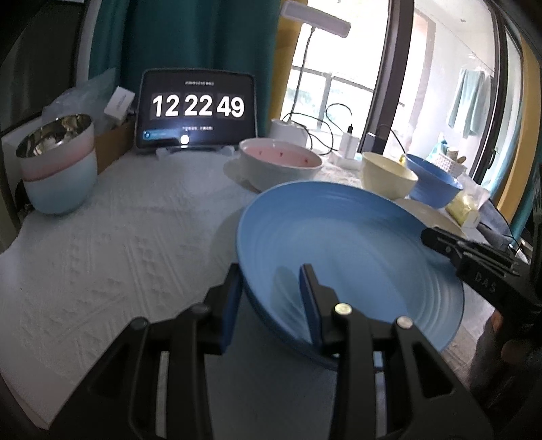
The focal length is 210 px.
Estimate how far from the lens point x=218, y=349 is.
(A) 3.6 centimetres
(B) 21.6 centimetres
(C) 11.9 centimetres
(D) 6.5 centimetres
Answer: D
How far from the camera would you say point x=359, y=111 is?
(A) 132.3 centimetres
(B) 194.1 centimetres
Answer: B
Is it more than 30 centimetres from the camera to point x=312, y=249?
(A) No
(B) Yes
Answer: A
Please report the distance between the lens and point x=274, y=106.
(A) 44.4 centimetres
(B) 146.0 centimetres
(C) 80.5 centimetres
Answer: A
